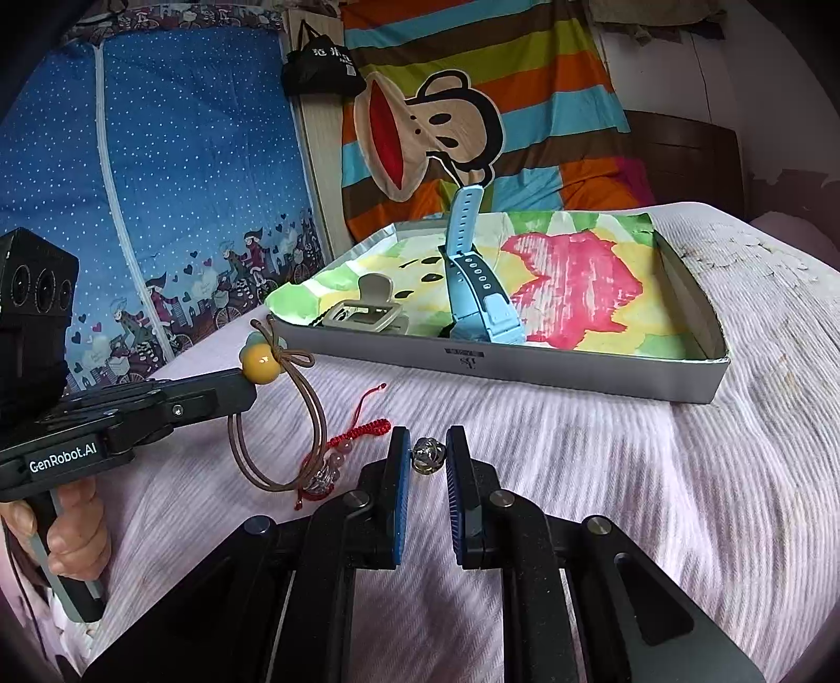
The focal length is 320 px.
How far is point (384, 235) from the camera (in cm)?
41.4
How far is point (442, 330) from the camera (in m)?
0.246
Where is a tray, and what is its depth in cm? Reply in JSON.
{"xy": [577, 374], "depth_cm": 16.3}
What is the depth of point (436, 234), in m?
0.411
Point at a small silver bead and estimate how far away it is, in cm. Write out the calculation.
Location: (429, 453)
Opposite edges: (428, 437), (428, 475)
Size in pixels = 475 - 437 = 38 px
True size: about 1.4 cm
Distance from the camera = focal length * true size / size in pixels = 320 * 1.4 / 38 = 11.8 cm
